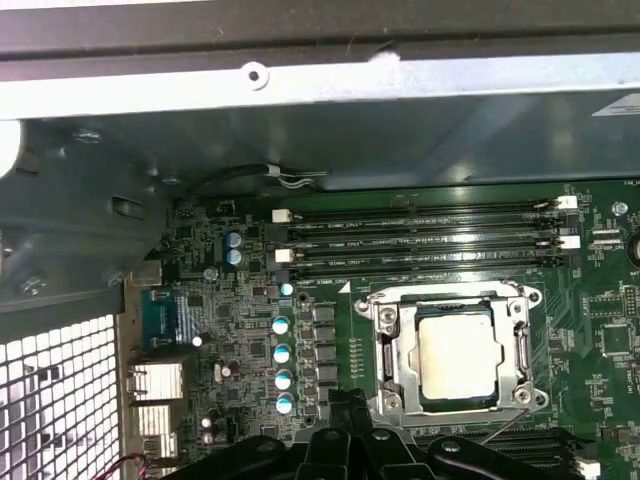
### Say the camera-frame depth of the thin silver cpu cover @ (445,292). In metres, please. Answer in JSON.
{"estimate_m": 0.213}

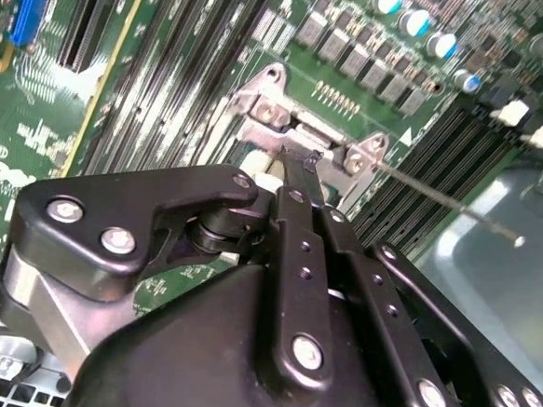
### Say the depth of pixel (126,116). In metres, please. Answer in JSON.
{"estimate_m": 0.148}

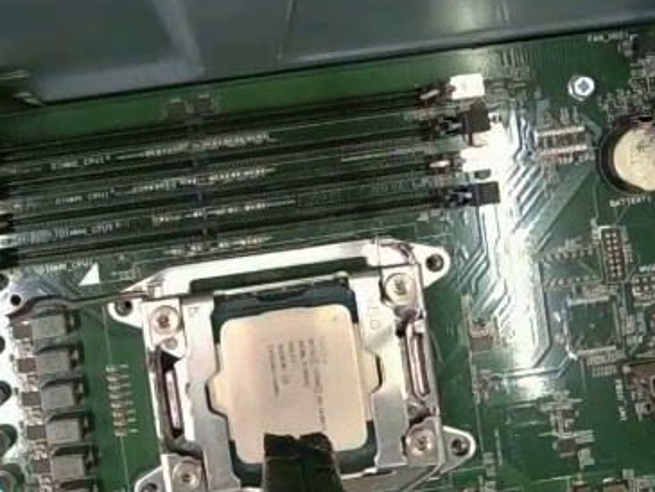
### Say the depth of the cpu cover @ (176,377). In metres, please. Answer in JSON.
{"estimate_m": 0.207}

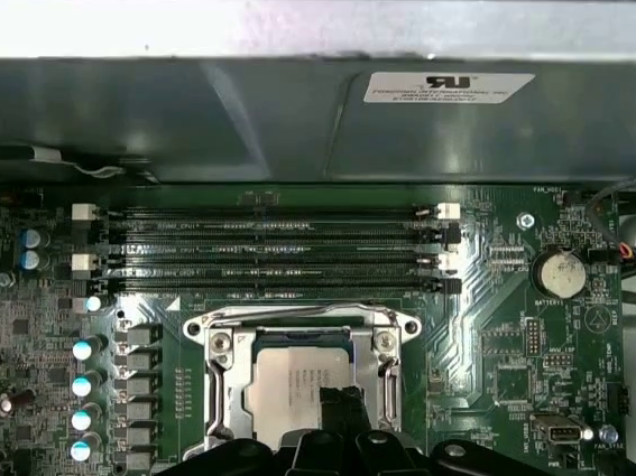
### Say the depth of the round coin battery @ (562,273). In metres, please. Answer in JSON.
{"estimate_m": 0.192}

